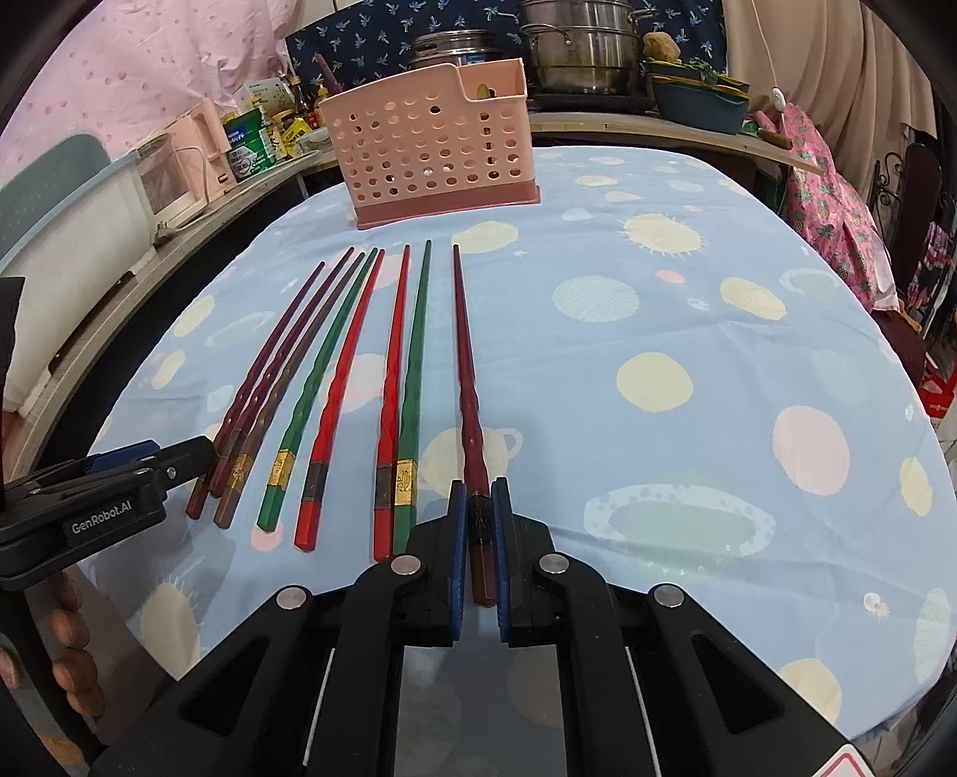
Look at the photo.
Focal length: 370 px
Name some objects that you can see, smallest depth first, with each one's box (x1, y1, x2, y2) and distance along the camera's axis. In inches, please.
green chopstick: [393, 240, 432, 555], 5.0 in
red chopstick: [294, 250, 385, 551], 5.3 in
red chopstick: [373, 244, 410, 562], 5.9 in
red chopstick: [209, 248, 354, 498], 6.0 in
red chopstick: [185, 261, 325, 519], 6.8 in
pink plastic basket: [321, 59, 540, 229], 10.2 in
green can: [224, 108, 275, 181], 25.1 in

